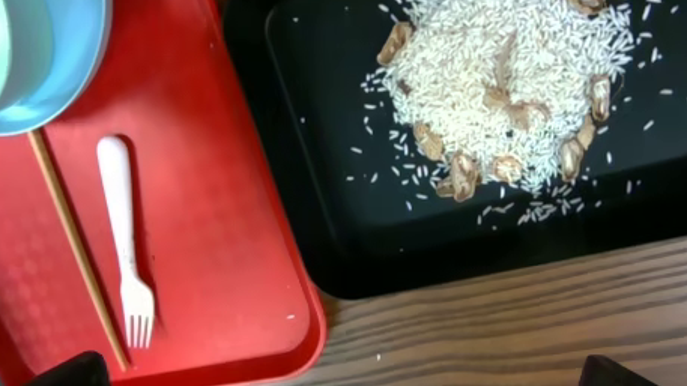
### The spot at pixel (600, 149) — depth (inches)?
10.6 in.

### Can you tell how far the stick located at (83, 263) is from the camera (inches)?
14.3 in.

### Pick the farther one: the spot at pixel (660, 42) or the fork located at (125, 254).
The fork located at (125, 254).

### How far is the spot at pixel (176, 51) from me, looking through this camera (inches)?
12.0 in.

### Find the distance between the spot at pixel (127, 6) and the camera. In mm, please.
303 mm.

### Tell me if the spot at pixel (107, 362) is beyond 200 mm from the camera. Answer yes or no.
Yes.

